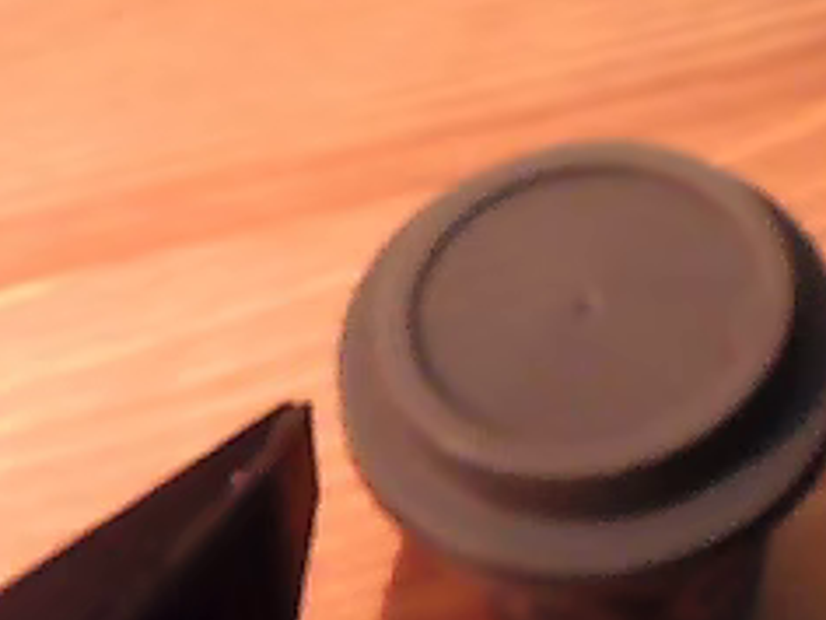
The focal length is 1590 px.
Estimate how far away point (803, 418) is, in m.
0.106
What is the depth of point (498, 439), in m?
0.102
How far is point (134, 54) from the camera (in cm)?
19.4
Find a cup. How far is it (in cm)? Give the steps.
Position in the image: (589, 362)
Edges: (487, 593), (693, 163)
Span in the image = sqrt((693 - 487)^2 + (593 - 163)^2) = 477 px
True span ≈ 3.3 cm
Depth = focal length * true span / span in the image = 1590 * 3.3 / 477 = 11.0 cm
